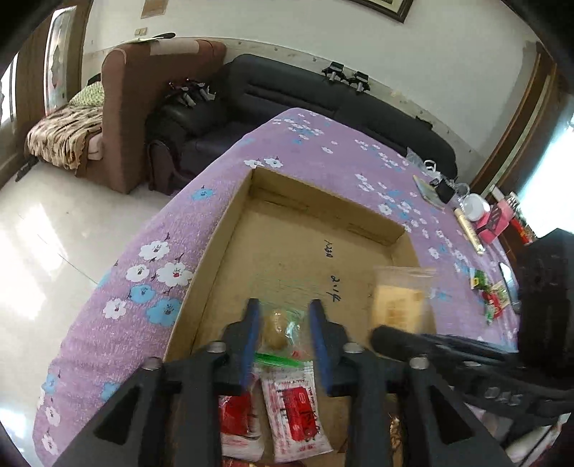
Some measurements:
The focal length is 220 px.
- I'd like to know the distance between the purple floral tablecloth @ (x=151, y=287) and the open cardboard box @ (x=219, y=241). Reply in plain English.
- The distance from the purple floral tablecloth @ (x=151, y=287) to the open cardboard box @ (x=219, y=241) is 2.5 inches.
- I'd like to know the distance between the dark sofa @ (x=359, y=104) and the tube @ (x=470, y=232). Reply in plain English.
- The distance from the dark sofa @ (x=359, y=104) to the tube @ (x=470, y=232) is 44.3 inches.
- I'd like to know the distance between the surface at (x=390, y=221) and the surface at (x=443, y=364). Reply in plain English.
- The distance from the surface at (x=390, y=221) to the surface at (x=443, y=364) is 7.7 inches.
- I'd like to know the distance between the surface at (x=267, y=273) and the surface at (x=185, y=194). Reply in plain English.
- The distance from the surface at (x=267, y=273) to the surface at (x=185, y=194) is 4.9 inches.
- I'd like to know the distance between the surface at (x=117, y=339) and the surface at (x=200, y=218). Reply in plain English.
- The distance from the surface at (x=117, y=339) to the surface at (x=200, y=218) is 5.1 inches.
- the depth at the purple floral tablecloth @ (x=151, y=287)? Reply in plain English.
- From the viewpoint of this photo, the purple floral tablecloth @ (x=151, y=287) is 5.5 inches away.
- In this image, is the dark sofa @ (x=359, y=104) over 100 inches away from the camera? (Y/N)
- N
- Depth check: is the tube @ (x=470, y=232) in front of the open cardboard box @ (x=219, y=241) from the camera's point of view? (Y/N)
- N
